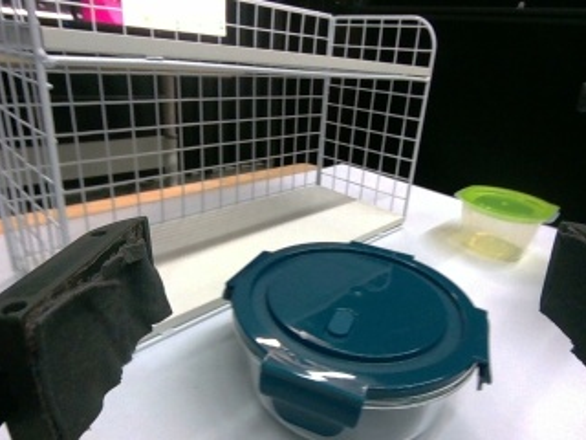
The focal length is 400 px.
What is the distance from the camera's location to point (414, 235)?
503 mm

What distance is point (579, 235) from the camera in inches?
3.20

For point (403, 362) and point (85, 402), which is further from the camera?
point (403, 362)

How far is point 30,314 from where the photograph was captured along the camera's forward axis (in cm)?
5.5

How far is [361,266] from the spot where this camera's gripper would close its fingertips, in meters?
0.169

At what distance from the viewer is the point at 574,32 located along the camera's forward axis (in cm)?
96.9

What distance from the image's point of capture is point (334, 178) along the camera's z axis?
0.684m

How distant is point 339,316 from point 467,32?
1.228m

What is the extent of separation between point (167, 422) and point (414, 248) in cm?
33.0

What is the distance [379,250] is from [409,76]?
227 mm

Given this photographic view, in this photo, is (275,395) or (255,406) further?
(255,406)

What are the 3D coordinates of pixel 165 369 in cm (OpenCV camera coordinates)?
(-8.4, 9.9, 26.7)

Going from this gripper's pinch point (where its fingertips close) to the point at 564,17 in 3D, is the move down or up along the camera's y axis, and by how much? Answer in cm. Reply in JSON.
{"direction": "up", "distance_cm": 52.9}

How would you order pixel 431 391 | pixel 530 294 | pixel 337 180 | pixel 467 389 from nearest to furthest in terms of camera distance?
pixel 431 391 < pixel 467 389 < pixel 530 294 < pixel 337 180

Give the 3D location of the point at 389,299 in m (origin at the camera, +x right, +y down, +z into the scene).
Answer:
(0.060, 0.049, 0.243)

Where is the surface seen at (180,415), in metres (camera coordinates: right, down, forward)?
(-0.066, 0.115, 0.236)

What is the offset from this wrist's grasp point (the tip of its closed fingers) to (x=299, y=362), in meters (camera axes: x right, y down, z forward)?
(-0.012, 0.060, 0.077)

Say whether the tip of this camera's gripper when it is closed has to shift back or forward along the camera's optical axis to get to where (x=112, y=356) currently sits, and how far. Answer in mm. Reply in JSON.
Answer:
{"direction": "back", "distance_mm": 40}

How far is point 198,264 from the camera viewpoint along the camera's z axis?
36.8 cm

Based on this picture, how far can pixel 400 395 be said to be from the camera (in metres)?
0.180

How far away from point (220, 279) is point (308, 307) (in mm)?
140

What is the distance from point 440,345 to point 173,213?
0.367 m

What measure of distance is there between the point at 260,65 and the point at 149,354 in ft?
0.704

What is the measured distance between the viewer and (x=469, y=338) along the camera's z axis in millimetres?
213

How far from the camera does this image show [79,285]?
0.214 ft

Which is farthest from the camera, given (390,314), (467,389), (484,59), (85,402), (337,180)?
(484,59)

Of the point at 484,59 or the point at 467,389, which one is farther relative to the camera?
the point at 484,59
